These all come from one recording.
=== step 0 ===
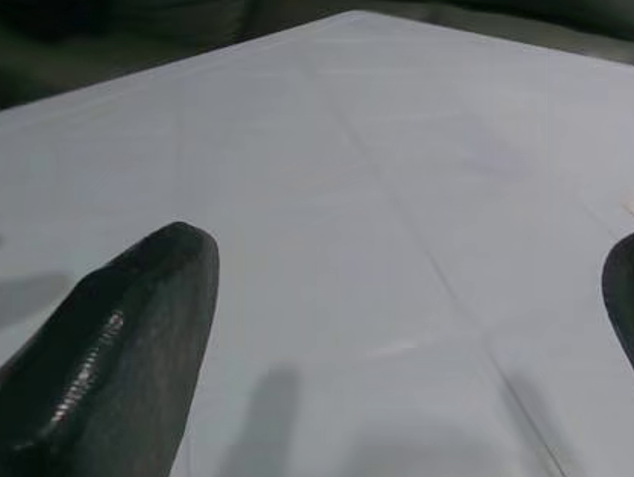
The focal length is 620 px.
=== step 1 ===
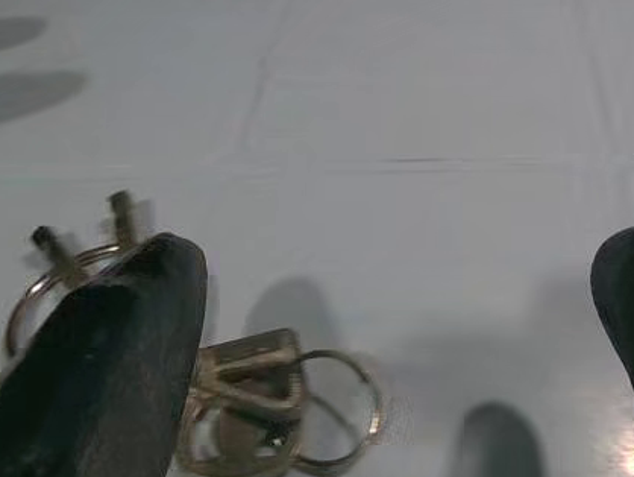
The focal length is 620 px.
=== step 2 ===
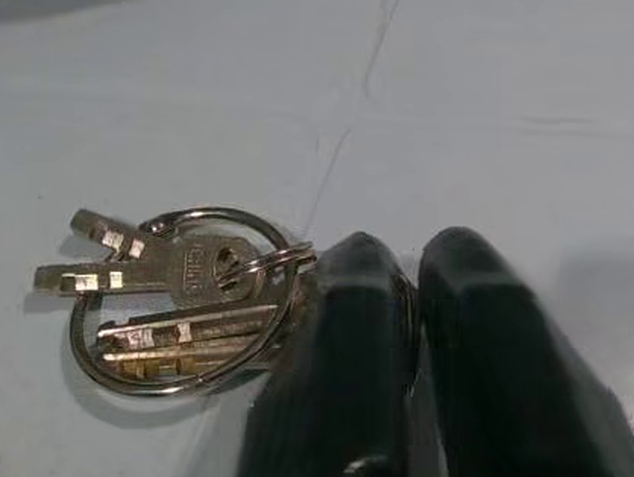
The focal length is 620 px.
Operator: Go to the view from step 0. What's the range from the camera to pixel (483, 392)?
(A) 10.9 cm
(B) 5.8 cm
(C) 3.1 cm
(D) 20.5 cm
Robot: D
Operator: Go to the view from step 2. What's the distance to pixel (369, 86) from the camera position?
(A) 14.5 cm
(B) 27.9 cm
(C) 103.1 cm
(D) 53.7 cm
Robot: A
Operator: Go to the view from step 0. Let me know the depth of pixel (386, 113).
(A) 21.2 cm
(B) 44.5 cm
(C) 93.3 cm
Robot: B
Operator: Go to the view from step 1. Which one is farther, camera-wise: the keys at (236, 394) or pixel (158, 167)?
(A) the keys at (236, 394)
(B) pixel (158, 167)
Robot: B
